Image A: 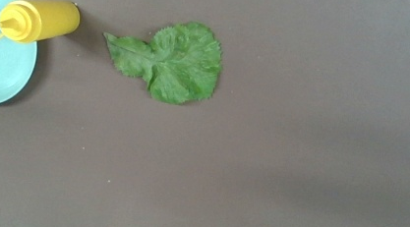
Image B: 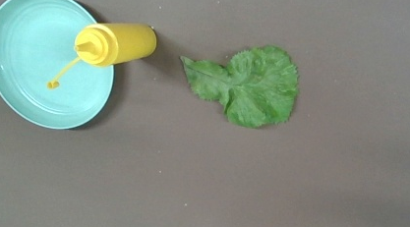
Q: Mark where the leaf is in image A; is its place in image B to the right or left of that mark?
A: right
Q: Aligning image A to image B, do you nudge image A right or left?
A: right
